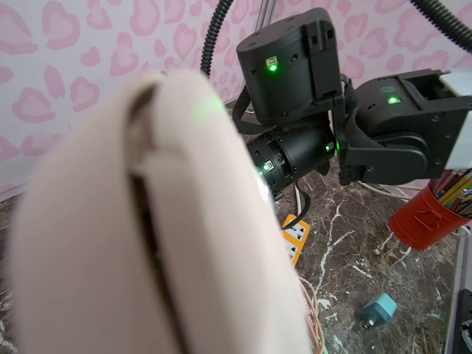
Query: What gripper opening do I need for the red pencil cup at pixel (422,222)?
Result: 11.0 cm
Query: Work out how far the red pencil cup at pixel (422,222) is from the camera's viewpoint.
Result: 47.9 cm
